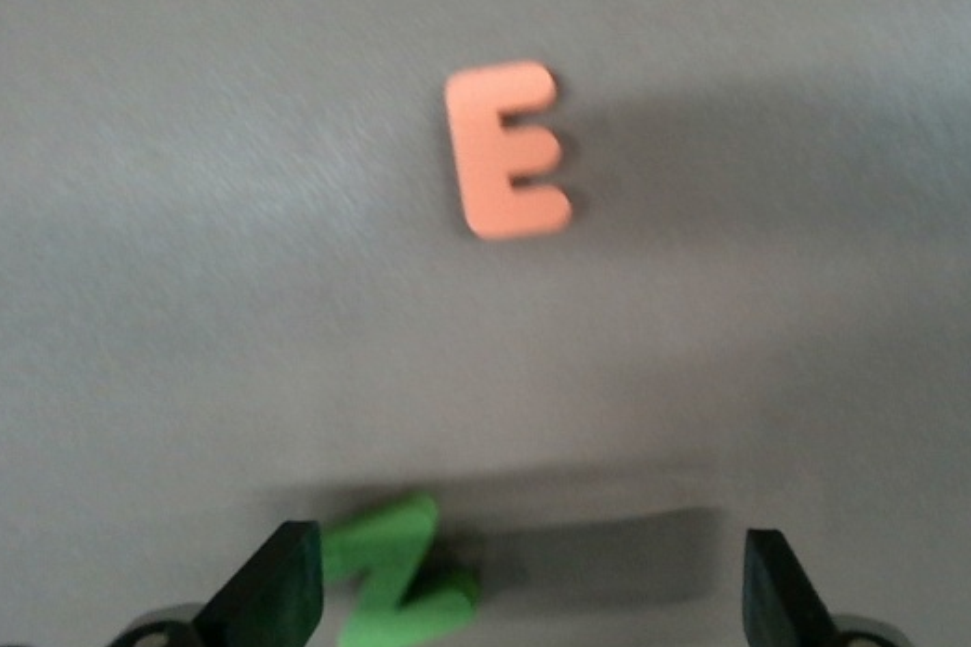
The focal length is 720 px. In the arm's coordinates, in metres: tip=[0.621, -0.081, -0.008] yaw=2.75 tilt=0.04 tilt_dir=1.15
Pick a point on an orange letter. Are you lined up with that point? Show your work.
Orange letter: pixel (495, 153)
Going straight down, the gripper lands at: (533, 563)
Offset right in the picture: about -0.004 m
Offset up in the picture: about 0.091 m
Picture right, in the arm's axes = (cos(yaw), sin(yaw)) = (cos(2.75), sin(2.75)) = (-0.924, 0.382)
Picture up, in the arm's axes = (-sin(yaw), cos(yaw)) = (-0.382, -0.924)
Move = offset right * picture right + offset up * picture up = -0.004 * (-0.924, 0.382) + 0.091 * (-0.382, -0.924) = (-0.031, -0.086) m
Target = tip + move = (0.621, -0.081) + (-0.031, -0.086) = (0.590, -0.167) m
Distance to move = sqrt((-0.031)^2 + (-0.086)^2) = 0.091 m
Lined up (within 0.02 m)? 0.091 >= 0.02, so no
